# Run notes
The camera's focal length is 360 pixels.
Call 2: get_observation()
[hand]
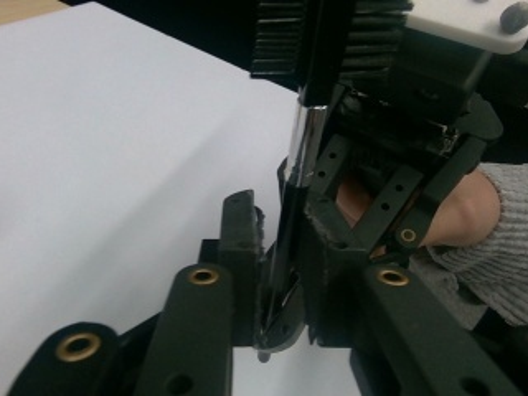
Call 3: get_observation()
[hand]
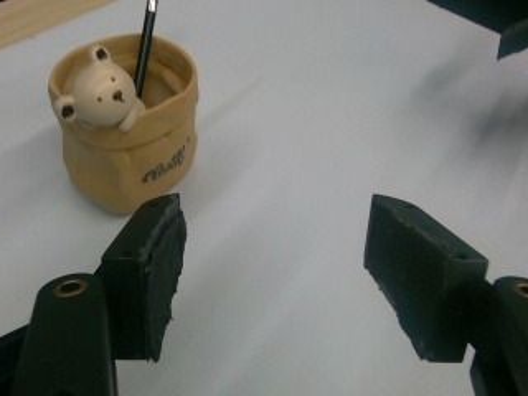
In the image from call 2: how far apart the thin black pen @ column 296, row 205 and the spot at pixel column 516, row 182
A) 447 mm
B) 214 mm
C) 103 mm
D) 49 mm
B)
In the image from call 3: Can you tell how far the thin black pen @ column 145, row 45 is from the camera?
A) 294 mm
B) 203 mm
B)
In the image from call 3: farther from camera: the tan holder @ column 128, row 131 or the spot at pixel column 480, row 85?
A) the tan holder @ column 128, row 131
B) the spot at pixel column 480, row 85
B)
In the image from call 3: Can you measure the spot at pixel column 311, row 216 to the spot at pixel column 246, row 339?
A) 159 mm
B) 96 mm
B)
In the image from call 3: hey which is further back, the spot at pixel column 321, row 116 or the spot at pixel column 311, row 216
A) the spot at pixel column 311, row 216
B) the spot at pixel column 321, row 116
B)
